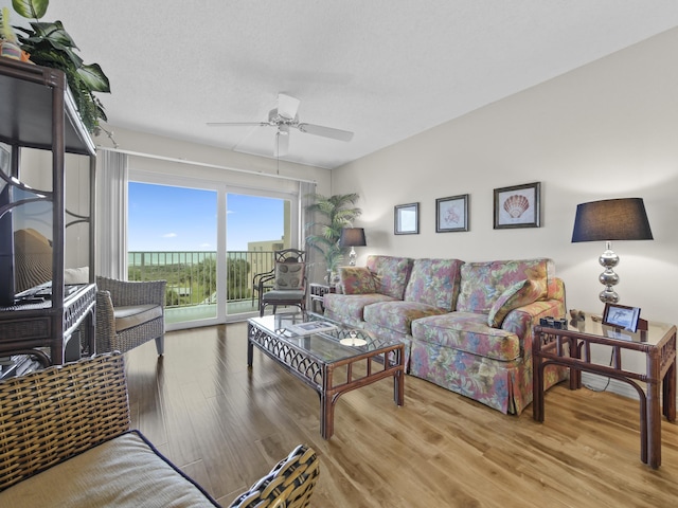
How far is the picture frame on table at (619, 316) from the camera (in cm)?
180.6
